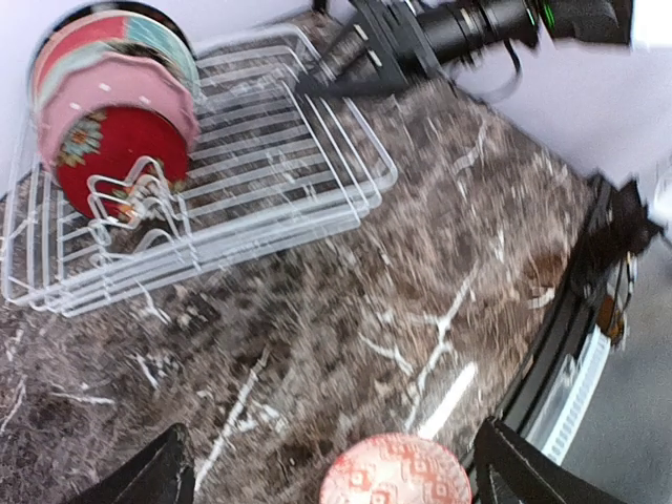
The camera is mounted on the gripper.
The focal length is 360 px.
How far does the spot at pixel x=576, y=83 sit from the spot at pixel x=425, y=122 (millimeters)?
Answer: 303 mm
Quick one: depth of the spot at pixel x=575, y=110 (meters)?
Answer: 0.518 m
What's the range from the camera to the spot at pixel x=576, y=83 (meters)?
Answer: 0.481 m
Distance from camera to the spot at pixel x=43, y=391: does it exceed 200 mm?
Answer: yes
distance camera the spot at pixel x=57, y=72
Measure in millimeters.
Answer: 273 mm
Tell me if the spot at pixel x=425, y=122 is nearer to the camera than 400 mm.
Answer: no
